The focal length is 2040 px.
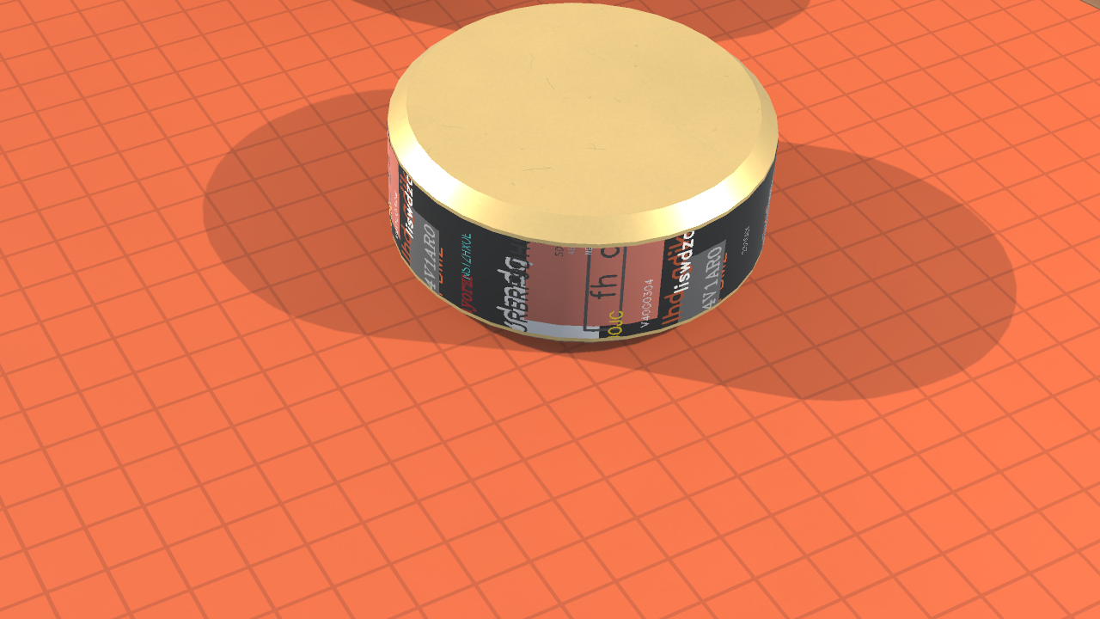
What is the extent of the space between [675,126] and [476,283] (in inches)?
2.14

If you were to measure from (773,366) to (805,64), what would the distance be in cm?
11.2

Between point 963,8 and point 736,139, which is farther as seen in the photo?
point 963,8

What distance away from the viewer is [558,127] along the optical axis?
43.4 centimetres

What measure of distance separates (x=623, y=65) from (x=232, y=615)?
0.501 feet

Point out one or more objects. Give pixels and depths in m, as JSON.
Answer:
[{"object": "can", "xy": [580, 171], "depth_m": 0.423}]

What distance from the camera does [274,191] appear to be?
470mm

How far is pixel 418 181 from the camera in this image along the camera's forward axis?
425 millimetres

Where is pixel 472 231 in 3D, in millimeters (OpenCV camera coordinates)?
(-16, -16, 419)

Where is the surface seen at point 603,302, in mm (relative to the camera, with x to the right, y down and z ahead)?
(11, -2, 423)

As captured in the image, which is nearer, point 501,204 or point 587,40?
point 501,204

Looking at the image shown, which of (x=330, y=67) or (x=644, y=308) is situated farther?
(x=330, y=67)

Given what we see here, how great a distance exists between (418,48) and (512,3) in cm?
3.2

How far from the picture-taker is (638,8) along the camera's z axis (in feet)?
1.743

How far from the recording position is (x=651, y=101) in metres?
0.442

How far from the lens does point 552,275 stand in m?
0.419

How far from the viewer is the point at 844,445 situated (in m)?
0.416

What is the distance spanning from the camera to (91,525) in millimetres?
393
